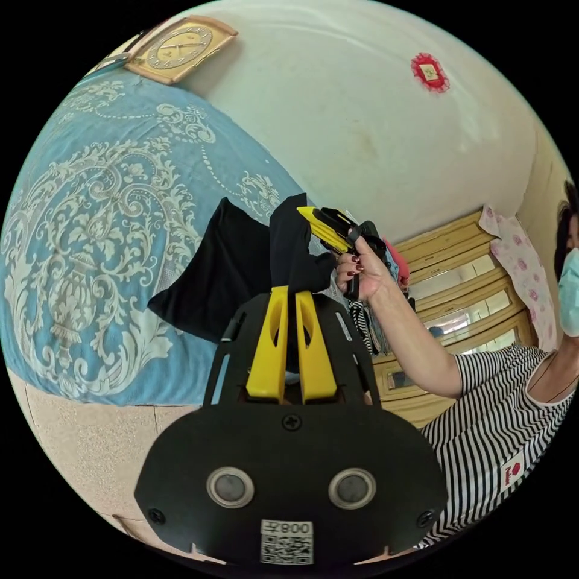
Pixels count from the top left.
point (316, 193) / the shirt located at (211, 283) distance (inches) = 57.0
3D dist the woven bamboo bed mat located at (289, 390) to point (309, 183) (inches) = can't see any woven bamboo bed mat
